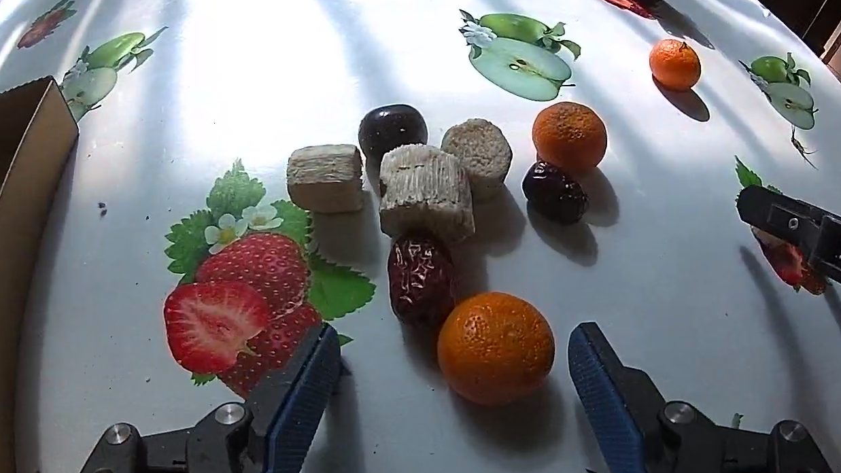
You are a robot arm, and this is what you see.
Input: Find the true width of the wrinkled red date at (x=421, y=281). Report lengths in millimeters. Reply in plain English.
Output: Edge to edge, the wrinkled red date at (x=421, y=281) spans 20mm.
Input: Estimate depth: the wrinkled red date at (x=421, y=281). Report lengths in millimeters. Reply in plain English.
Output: The range from the camera to the wrinkled red date at (x=421, y=281) is 122mm.
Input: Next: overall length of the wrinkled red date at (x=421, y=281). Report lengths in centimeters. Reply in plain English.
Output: In real life, the wrinkled red date at (x=421, y=281) is about 3.0cm long.
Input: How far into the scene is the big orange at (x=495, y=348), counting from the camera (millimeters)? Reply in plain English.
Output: In camera coordinates, the big orange at (x=495, y=348) has a depth of 106mm.
